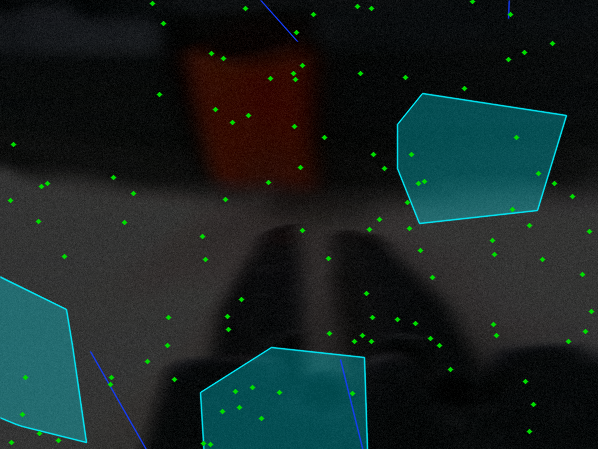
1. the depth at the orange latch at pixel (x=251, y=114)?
about 8.7 cm
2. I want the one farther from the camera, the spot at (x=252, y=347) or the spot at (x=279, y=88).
the spot at (x=279, y=88)
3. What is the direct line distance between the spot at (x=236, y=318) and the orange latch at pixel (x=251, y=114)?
about 4.3 cm
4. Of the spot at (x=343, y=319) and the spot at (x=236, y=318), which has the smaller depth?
the spot at (x=236, y=318)
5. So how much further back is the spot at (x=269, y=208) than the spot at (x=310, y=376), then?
about 6.8 cm
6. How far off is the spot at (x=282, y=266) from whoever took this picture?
about 8.3 cm
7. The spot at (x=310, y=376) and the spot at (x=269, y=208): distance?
about 7.3 cm
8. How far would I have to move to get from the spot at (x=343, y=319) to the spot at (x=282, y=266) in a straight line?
about 2.7 cm
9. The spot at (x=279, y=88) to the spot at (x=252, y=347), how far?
about 4.9 cm
